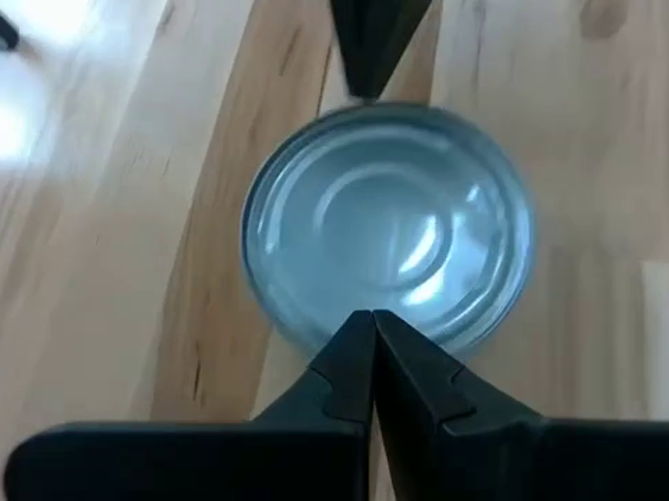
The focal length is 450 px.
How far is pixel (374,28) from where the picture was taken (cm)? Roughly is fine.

15cm.

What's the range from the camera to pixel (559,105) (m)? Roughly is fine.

0.18m.

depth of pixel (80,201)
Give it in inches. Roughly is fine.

7in.

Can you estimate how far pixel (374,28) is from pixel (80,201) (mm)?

136mm.

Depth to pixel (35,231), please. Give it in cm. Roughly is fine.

19cm.

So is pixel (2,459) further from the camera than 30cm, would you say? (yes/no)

No.

